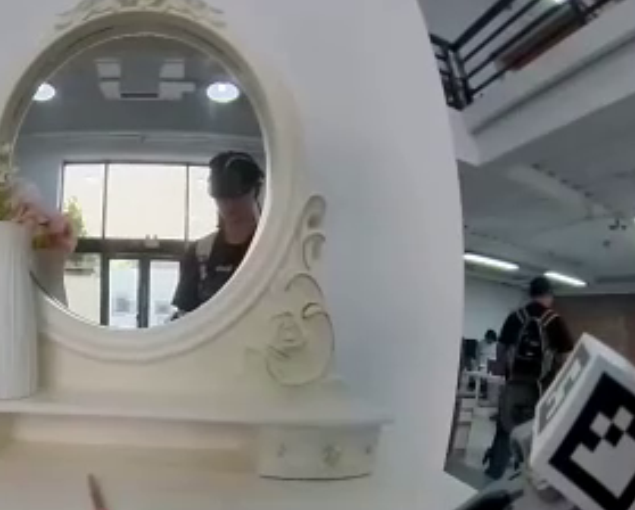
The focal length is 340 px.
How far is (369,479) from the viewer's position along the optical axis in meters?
0.43

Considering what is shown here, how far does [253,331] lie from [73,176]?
0.40 meters

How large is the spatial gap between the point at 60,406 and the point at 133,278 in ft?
0.80

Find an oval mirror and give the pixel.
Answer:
(139,174)

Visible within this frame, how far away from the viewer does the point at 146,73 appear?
57.6 cm

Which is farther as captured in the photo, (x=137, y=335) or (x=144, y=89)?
(x=144, y=89)

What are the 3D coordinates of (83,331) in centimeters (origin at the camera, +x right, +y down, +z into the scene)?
(-32.9, 9.4, 40.7)

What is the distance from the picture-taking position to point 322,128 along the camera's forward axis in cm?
65.8

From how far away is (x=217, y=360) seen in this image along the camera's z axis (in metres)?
0.49

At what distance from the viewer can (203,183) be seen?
0.58 m

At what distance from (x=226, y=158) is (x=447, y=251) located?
1.496ft

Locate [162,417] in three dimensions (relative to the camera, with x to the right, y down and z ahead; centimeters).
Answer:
(-17.4, 18.9, 34.4)

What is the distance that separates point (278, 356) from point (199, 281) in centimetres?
17.5

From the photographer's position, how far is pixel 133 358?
43.1cm

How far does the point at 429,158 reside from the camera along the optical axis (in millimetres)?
774

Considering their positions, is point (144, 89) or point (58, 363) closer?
point (58, 363)

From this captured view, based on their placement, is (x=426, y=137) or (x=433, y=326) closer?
(x=433, y=326)

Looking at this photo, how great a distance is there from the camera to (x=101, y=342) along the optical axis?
414mm
